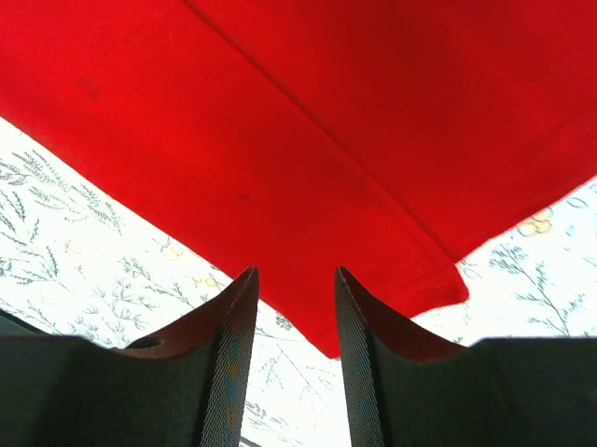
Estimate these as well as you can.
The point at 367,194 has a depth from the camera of 17.6 cm.
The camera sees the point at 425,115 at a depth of 15.1 cm.
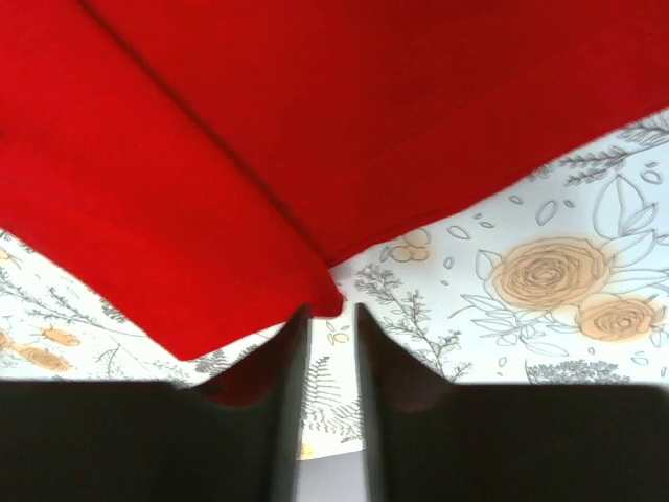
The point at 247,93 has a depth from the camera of 11.4 cm.
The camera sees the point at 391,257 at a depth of 15.3 cm.
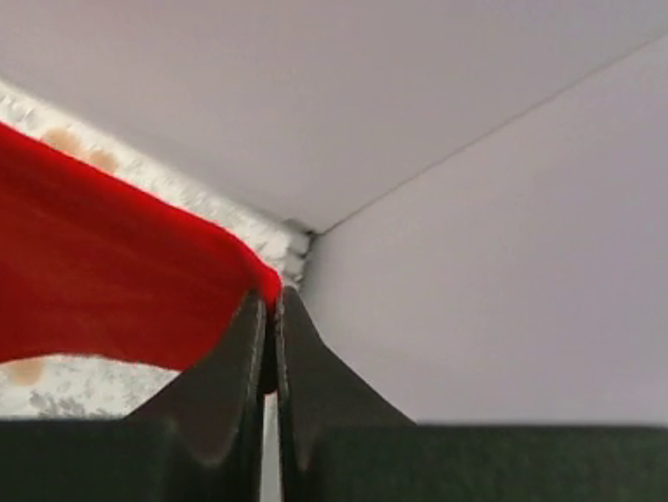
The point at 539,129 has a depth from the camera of 53.7 cm.
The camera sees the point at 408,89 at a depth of 55.9 cm.
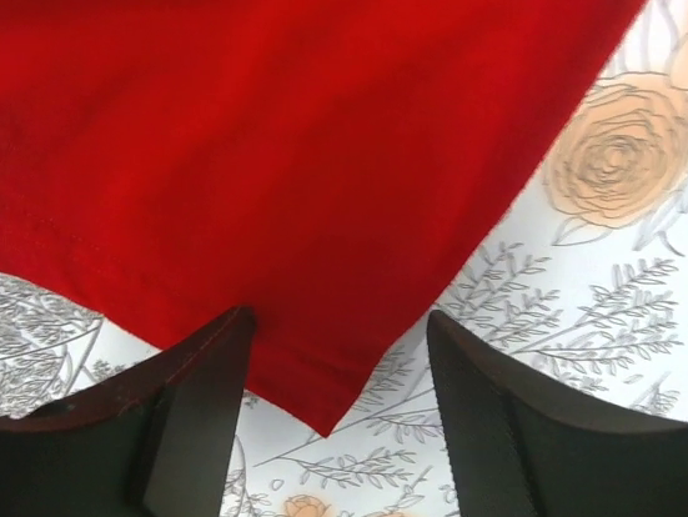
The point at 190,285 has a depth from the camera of 14.3 cm.
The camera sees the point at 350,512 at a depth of 20.2 cm.
